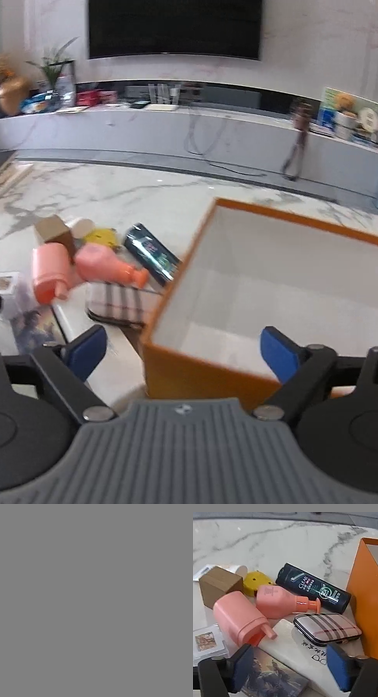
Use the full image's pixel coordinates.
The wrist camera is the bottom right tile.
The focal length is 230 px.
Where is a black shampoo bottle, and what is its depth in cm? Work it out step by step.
Position in the image: (313, 588)
Edge pixels: (278, 572), (347, 606)
Size in the image = sqrt((347 - 278)**2 + (606 - 572)**2) = 77 px
Real size ~ 13.7 cm
Distance = focal length * real size / size in the image = 230 * 13.7 / 77 = 40.9 cm
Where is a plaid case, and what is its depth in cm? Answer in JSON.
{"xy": [327, 628], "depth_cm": 29.8}
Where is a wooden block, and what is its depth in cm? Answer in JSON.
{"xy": [219, 585], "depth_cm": 33.3}
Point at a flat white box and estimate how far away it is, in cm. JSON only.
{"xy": [297, 652], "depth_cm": 29.3}
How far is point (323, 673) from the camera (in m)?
0.27
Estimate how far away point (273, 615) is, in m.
0.35
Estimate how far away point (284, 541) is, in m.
0.56
